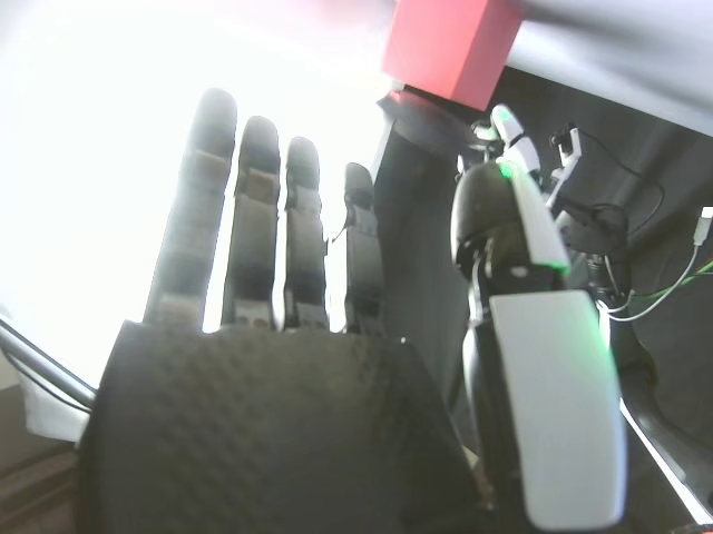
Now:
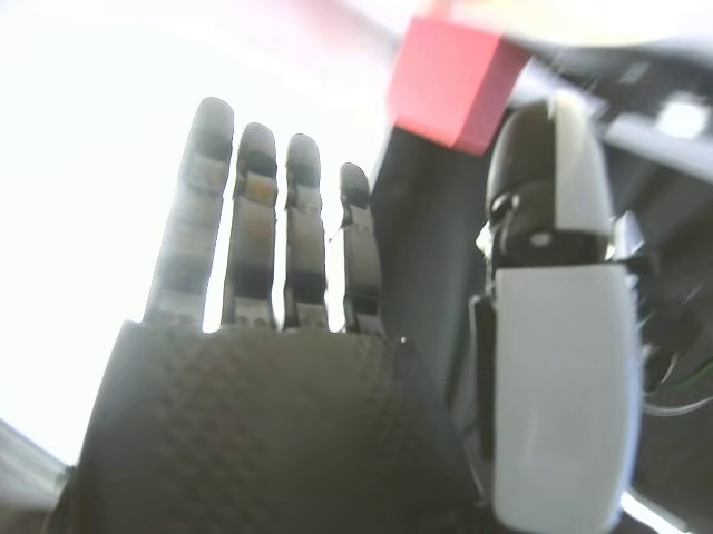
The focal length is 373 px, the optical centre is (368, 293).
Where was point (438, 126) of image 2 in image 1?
[434, 82]
